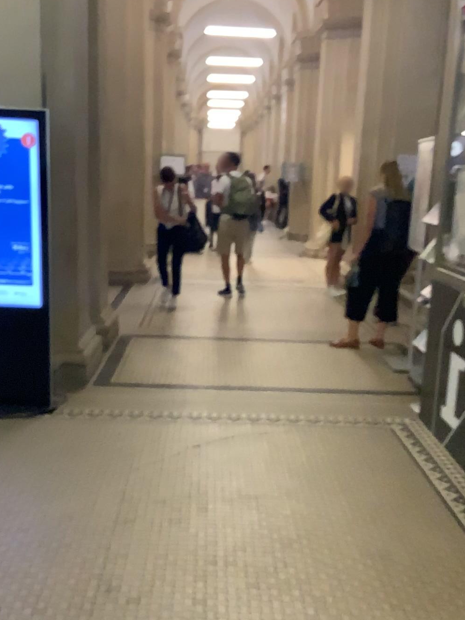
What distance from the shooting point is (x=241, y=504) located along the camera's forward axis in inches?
136

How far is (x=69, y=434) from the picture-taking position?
14.1ft

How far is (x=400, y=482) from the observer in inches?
148

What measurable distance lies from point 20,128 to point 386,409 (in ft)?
9.39

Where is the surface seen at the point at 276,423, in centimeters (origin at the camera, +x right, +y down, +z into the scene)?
(27, 69, 458)

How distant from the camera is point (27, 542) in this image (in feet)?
9.88

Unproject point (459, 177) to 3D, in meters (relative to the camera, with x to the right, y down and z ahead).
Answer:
(1.42, -0.83, 4.77)

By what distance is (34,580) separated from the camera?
273 cm

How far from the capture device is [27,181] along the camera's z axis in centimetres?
456

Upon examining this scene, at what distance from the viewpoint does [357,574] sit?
2872 mm

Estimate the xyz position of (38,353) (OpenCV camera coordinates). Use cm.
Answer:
(-119, 26, 461)

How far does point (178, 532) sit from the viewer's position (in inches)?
124

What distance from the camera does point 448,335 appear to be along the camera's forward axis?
418 centimetres

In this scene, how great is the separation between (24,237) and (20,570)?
2.37 metres
